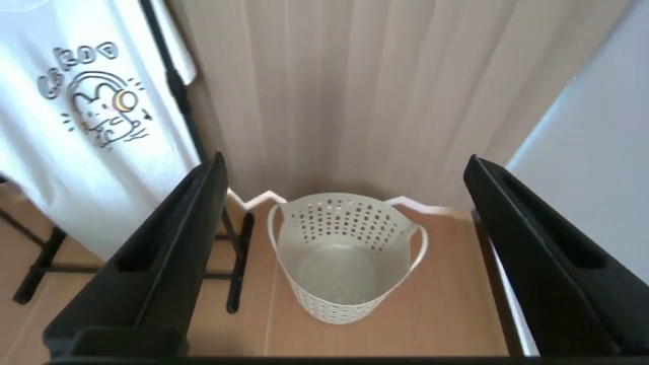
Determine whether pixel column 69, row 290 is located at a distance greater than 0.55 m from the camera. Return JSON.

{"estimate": true}

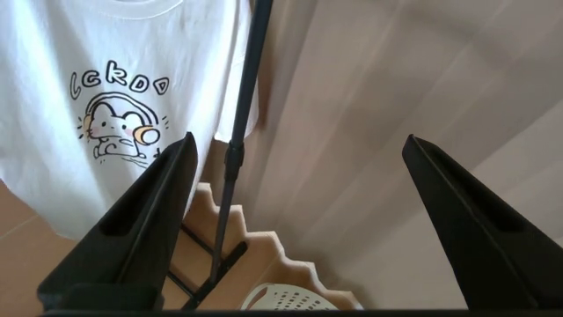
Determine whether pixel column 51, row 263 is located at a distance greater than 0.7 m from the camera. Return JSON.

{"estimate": true}

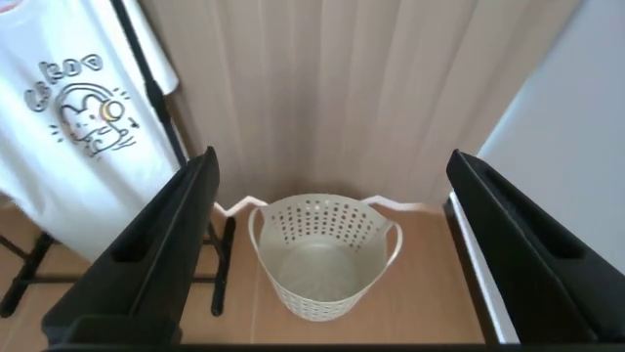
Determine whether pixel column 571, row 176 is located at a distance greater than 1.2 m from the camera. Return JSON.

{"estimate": false}

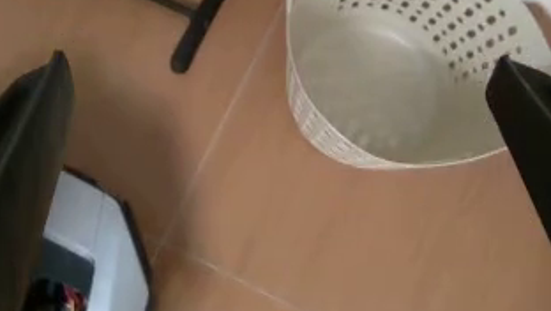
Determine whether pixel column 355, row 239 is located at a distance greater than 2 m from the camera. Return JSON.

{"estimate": false}

